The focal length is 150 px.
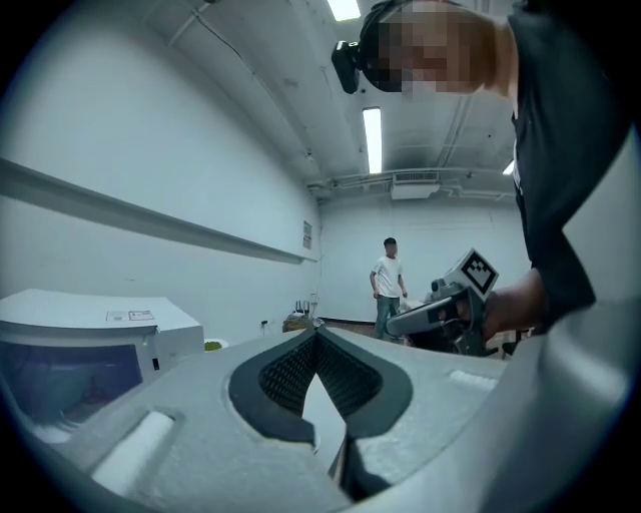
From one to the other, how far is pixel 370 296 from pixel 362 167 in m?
2.716

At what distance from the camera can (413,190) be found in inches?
103.94

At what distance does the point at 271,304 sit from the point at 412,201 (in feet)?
12.011

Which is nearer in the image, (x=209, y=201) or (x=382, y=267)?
(x=209, y=201)

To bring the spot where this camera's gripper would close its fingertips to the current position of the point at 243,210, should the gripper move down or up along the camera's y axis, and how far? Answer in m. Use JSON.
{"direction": "up", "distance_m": 0.508}

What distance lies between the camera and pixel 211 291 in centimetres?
128.8

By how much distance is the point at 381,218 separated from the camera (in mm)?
3365

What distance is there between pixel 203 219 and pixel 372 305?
10.773ft

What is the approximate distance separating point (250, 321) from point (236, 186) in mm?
1619

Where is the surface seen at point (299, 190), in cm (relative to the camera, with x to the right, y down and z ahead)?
(-32.9, -112.4, 260.8)

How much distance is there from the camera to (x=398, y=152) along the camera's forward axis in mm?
2326

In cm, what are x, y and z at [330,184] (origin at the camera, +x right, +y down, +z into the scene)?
(25.1, -145.4, 305.7)

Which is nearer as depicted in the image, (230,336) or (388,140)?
(230,336)

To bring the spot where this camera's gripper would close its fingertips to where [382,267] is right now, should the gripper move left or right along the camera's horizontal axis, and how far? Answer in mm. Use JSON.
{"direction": "right", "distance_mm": 921}

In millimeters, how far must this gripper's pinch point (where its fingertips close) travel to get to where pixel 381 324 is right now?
2410

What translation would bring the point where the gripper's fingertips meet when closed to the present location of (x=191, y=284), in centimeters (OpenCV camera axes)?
(-112.6, 22.2, 98.8)

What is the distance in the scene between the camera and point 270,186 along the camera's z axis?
1885mm

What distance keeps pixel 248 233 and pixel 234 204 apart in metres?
0.353

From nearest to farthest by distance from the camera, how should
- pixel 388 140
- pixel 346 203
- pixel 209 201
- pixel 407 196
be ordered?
pixel 209 201 < pixel 388 140 < pixel 407 196 < pixel 346 203

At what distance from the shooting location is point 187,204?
945mm

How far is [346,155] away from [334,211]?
59.58 inches

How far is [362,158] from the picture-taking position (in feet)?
8.237

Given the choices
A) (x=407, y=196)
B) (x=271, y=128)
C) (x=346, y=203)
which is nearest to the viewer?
(x=271, y=128)

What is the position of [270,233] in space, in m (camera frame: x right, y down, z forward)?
(-0.626, -0.253, 1.946)

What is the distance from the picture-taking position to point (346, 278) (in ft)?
11.295

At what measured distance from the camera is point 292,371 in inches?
3.02

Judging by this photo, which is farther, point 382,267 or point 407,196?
point 407,196
